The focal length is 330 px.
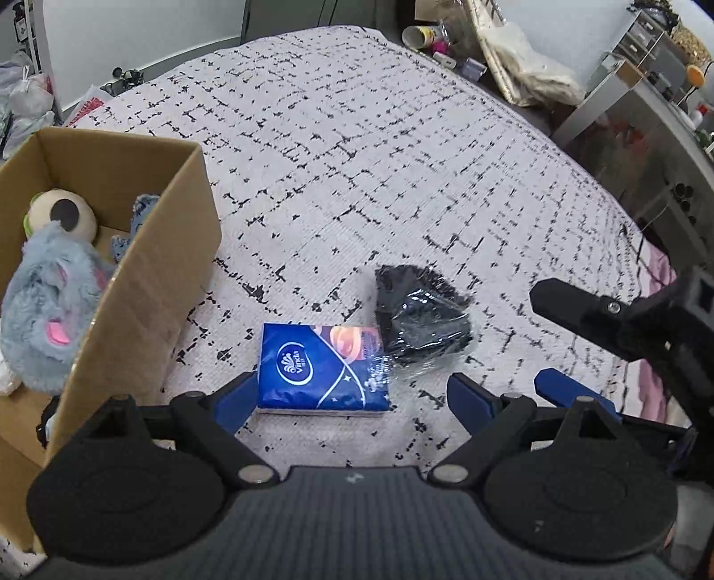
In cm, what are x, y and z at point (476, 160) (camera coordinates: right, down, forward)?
(14.8, -16.6, 35.8)

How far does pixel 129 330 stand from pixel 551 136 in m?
0.864

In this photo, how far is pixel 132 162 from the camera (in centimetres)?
15.4

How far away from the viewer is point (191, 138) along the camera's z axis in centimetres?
27.4

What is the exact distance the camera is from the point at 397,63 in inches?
17.61

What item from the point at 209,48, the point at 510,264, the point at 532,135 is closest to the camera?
the point at 510,264

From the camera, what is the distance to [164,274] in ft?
0.465

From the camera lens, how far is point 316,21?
0.997 m

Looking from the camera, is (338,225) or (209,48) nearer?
(338,225)

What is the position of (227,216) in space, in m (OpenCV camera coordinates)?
(-0.098, -0.063, 0.241)

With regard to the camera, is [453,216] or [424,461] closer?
[424,461]

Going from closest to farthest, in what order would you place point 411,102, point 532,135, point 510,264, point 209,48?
point 510,264
point 411,102
point 532,135
point 209,48

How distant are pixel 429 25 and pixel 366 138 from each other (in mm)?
626

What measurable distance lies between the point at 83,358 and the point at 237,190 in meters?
0.199

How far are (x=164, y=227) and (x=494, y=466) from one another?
15.4cm

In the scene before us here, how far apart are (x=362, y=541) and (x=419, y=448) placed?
159mm

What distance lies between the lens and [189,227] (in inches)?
6.21

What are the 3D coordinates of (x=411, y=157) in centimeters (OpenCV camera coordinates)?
(6.1, -14.6, 32.3)

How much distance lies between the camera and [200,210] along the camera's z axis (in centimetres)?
16.4

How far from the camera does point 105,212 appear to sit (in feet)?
0.630

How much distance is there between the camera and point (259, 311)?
0.215 meters

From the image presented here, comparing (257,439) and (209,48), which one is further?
(209,48)

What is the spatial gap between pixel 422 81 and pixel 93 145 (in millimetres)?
468
